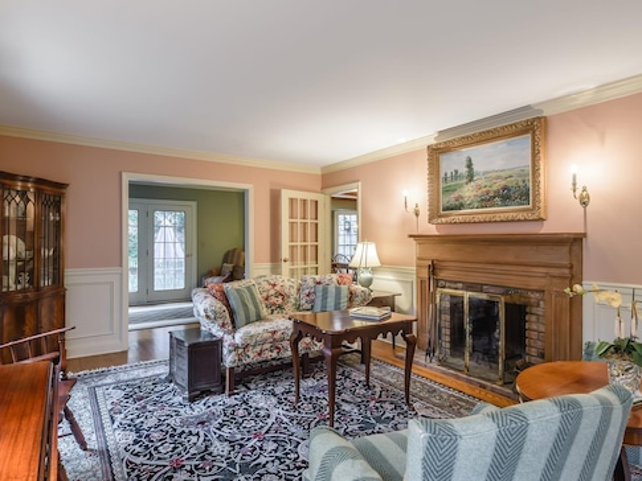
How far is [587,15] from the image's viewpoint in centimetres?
214

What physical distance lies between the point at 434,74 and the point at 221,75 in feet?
5.00

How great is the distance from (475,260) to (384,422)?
74.7 inches

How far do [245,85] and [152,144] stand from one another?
2.31 meters

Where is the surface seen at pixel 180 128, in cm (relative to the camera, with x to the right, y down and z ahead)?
(-146, -116, 414)

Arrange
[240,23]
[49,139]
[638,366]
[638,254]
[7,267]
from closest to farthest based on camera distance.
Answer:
[638,366] → [240,23] → [638,254] → [7,267] → [49,139]

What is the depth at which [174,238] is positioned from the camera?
838cm

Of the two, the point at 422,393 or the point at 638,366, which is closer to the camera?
the point at 638,366

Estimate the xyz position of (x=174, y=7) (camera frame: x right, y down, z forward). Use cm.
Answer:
(-75, -119, 204)

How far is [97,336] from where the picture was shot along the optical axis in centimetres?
446

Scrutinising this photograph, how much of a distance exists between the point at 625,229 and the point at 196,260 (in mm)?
7463

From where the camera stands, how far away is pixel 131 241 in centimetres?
797

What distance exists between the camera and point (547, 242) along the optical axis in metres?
3.34

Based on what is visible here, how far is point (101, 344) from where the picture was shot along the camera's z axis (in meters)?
4.47

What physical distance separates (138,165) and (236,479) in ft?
12.8

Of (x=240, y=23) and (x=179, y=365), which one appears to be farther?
(x=179, y=365)

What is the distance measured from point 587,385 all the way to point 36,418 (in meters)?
2.04

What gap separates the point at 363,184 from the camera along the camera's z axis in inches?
214

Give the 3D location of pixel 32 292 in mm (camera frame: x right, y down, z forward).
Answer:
(-2749, 501, 3724)

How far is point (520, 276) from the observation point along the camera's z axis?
3.53 meters

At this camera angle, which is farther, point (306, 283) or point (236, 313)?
point (306, 283)

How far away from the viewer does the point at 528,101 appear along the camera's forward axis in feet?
11.3

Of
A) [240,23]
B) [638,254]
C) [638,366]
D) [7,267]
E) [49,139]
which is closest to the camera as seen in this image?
[638,366]
